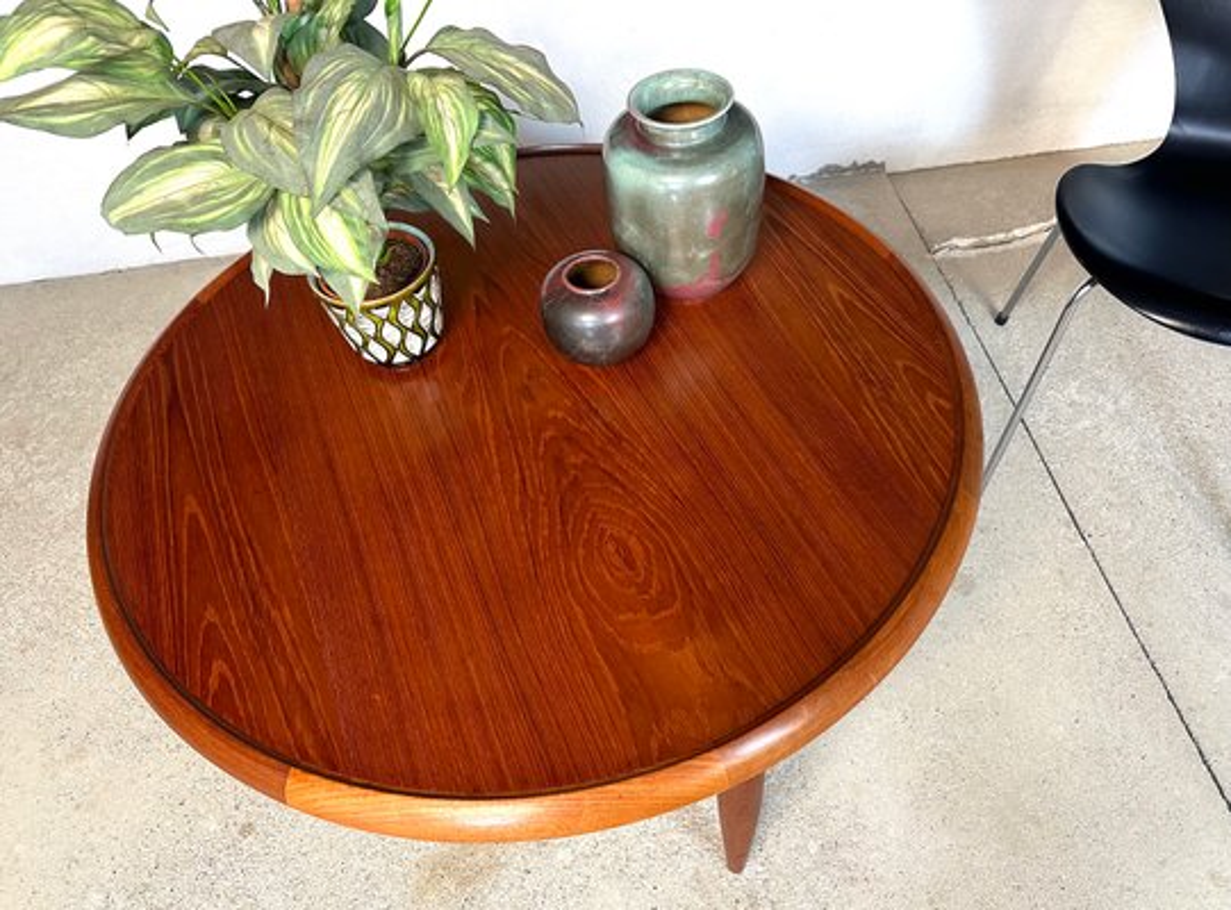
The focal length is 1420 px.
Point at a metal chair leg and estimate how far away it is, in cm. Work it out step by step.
Location: (1036, 378)
Edges: (984, 487), (1088, 278)
Span in the image = √((1088 − 984)² + (487 − 278)²) = 233 px
Actual span ≈ 31.2 cm
Distance from the camera = focal length × actual span ÷ span in the image = 1420 × 31.2 ÷ 233 = 190.1 cm
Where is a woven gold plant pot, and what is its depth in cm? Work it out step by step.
Location: (394, 312)
Edges: (358, 351), (435, 249)
Span in the image = √((435 − 358)² + (351 − 249)²) = 128 px
Actual span ≈ 13.5 cm
Distance from the camera = focal length × actual span ÷ span in the image = 1420 × 13.5 ÷ 128 = 149.8 cm
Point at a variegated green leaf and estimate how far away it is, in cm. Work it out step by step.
Location: (183, 192)
Edges: (103, 199), (271, 187)
Span in the image = √((271 − 103)² + (199 − 187)²) = 168 px
Actual span ≈ 14.9 cm
Distance from the camera = focal length × actual span ÷ span in the image = 1420 × 14.9 ÷ 168 = 125.9 cm
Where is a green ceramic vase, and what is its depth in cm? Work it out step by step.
Location: (686, 183)
Edges: (676, 71), (695, 296)
Span in the image = √((695 − 676)² + (296 − 71)²) = 226 px
Actual span ≈ 23.4 cm
Distance from the camera = focal length × actual span ÷ span in the image = 1420 × 23.4 ÷ 226 = 147.0 cm
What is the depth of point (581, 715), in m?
1.271
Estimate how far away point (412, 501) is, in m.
1.427
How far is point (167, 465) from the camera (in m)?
1.487
